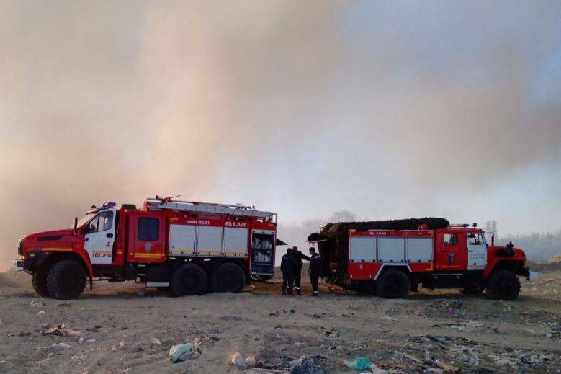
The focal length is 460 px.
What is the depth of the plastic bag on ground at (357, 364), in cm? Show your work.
Edges: (346, 364), (373, 364)
Actual span: about 38.2 cm
Apparent span = 373 - 346 = 27 px
Distance = focal length * actual span / apparent span = 460 * 38.2 / 27 = 650.8 cm
